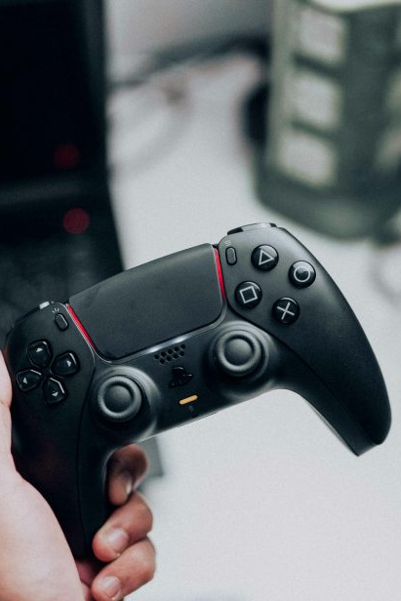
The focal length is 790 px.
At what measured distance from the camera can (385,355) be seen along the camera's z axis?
0.60 m

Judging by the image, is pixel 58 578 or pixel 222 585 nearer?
pixel 58 578

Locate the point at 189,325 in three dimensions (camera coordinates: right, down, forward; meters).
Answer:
(-0.01, 0.01, 0.37)

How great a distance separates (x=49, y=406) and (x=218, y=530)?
7.4 inches

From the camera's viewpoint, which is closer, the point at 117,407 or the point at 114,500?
the point at 117,407

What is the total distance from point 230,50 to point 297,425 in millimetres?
442

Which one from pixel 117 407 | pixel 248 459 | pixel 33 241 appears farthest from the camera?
pixel 33 241

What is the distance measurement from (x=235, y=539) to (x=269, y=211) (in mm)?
299

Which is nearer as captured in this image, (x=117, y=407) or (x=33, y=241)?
(x=117, y=407)

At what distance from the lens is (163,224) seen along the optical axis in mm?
671

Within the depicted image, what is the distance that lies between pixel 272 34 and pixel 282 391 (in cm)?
36

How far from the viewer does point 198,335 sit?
37cm

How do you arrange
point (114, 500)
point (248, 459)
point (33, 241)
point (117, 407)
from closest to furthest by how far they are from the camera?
1. point (117, 407)
2. point (114, 500)
3. point (248, 459)
4. point (33, 241)

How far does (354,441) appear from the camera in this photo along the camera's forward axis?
404 millimetres

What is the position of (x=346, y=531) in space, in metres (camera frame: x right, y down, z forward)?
(0.10, 0.15, 0.51)

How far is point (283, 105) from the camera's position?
0.67m

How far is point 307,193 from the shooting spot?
68cm

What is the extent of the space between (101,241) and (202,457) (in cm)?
20

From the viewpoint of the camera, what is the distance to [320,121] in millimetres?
649

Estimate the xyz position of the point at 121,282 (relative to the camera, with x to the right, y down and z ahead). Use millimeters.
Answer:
(-38, -8, 377)

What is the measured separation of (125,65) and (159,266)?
485mm

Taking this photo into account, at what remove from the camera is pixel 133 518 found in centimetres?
44

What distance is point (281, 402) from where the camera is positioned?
1.64ft
